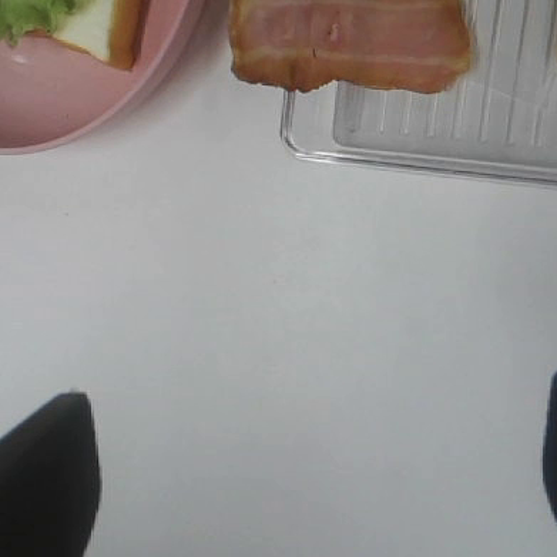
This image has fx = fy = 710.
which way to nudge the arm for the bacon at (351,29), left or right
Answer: right
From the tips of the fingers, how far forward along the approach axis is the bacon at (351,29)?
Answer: approximately 7.5 in
